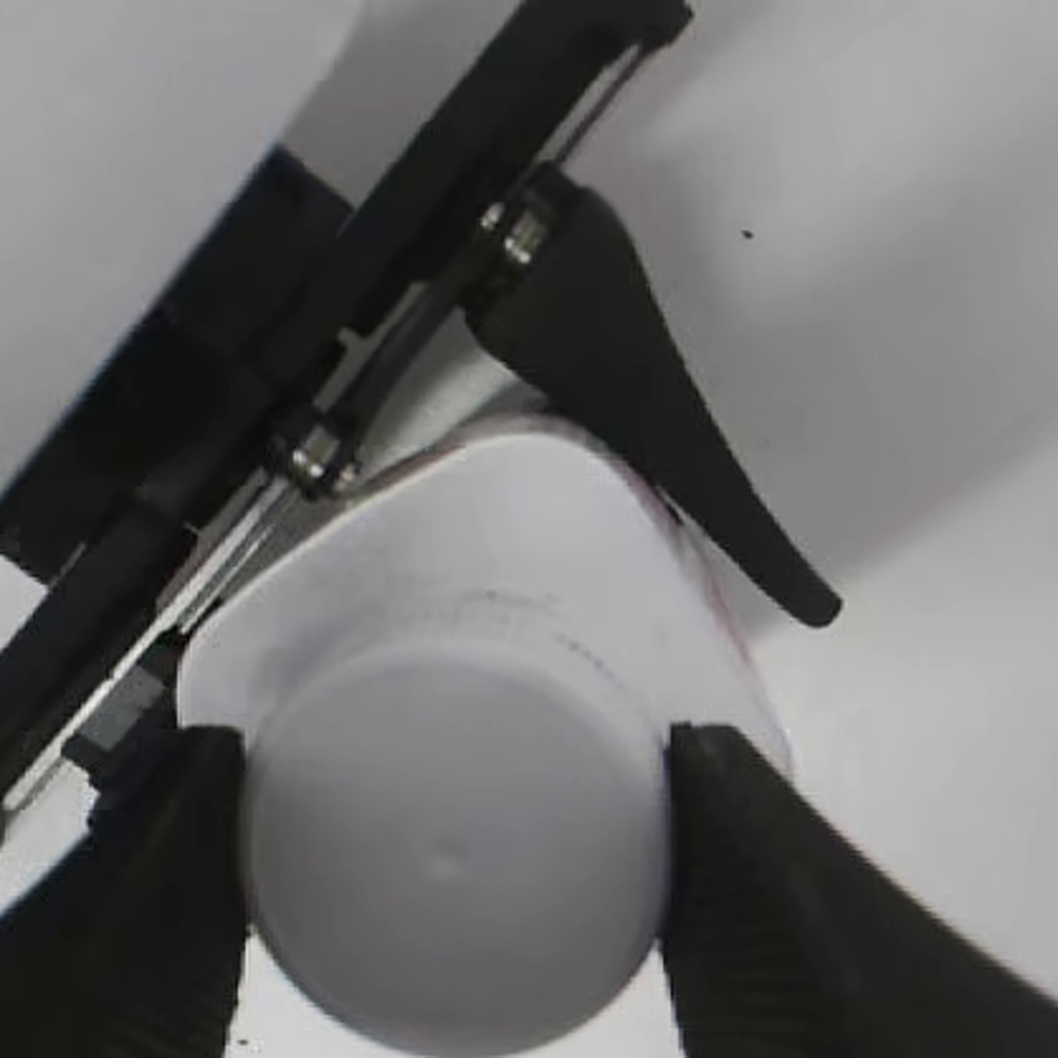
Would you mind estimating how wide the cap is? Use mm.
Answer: roughly 35 millimeters
